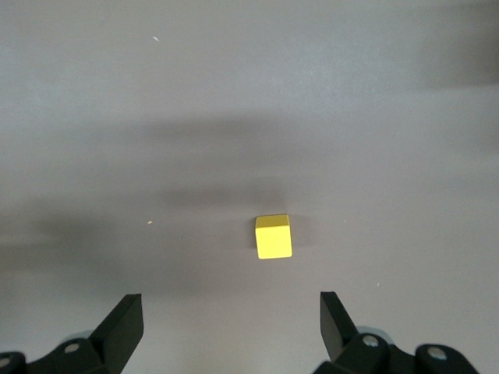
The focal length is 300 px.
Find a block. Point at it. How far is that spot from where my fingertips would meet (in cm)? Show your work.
Where the fingertips would meet: pixel (231, 298), depth ≈ 16.4 cm
Block: pixel (273, 237), depth ≈ 43.9 cm
Forward = object depth − fingertip depth = 43.9 − 16.4 = 27.5 cm
Right of the fingertips ≈ 4.3 cm
Down from the fingertips ≈ 1.2 cm
Total distance = √(forward² + right² + down²) = √(27.5² + 4.3² + 1.2²) = 27.9 cm
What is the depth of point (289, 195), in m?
0.464
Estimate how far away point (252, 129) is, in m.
0.439
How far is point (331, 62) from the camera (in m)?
0.409
